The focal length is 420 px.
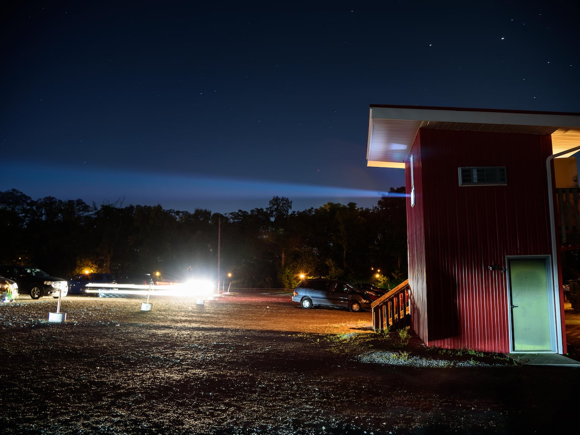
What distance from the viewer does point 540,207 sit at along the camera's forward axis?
34.2ft

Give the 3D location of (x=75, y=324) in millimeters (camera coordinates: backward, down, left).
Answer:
(-13175, 3283, 6570)

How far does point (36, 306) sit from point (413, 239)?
16.3 metres

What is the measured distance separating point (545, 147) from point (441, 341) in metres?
5.68

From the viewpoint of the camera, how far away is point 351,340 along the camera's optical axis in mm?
11380

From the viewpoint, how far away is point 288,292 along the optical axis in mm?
40368

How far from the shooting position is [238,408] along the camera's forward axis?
18.6 feet

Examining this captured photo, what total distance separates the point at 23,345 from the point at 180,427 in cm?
654

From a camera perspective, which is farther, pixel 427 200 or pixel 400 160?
pixel 400 160

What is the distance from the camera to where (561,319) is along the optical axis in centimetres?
993

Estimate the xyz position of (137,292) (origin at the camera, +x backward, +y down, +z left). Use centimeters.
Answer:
(-2923, 511, 1045)

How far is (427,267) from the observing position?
34.8 feet

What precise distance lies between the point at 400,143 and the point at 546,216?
458 centimetres

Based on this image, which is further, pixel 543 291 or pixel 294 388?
pixel 543 291

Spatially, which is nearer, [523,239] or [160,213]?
[523,239]

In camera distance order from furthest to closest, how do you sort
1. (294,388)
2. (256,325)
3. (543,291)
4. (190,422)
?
(256,325) > (543,291) > (294,388) > (190,422)

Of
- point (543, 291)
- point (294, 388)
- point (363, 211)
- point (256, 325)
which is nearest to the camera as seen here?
point (294, 388)

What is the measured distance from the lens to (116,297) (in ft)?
90.5

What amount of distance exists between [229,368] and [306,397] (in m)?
2.21

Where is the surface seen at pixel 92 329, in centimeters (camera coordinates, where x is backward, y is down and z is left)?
(-1210, 318, 556)

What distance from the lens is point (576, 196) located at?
10.6 meters

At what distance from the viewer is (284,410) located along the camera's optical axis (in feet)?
18.3

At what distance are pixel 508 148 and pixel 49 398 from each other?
435 inches
